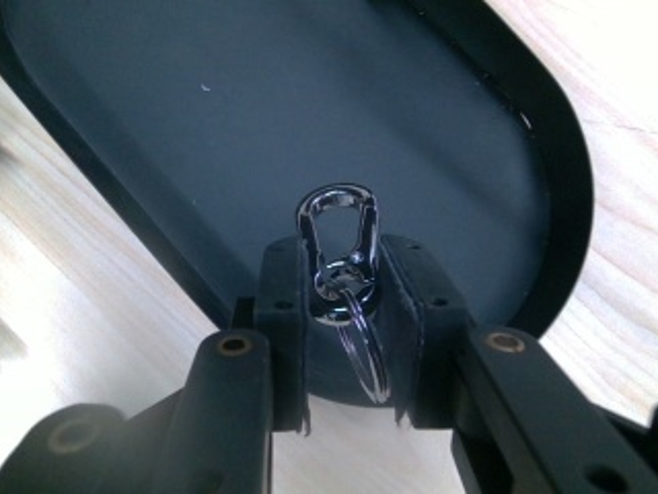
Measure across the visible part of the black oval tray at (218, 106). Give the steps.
Real size: about 20.5 cm
Edges: (81, 167), (589, 167)
Apparent size = 589 - 81 = 508 px
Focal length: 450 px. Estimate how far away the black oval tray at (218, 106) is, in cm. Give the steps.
Distance from the camera = focal length * real size / apparent size = 450 * 20.5 / 508 = 18.2 cm
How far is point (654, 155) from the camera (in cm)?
18.9
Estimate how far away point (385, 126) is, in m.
0.192
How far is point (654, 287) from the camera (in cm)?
18.7
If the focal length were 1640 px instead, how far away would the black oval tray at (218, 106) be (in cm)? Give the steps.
Distance from the camera = focal length * real size / apparent size = 1640 * 20.5 / 508 = 66.2 cm
